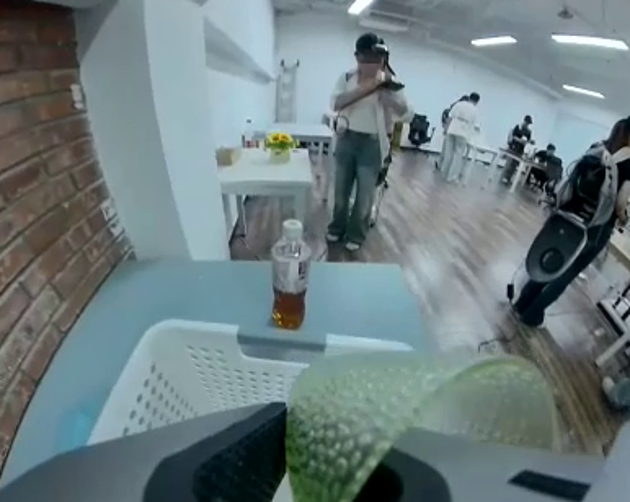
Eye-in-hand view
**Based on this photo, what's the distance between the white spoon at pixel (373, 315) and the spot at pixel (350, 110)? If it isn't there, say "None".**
None

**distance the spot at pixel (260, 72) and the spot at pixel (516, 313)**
3.82 metres.

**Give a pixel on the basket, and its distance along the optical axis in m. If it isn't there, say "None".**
(183, 347), 0.21 metres

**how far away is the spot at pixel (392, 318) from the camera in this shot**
0.53 metres.

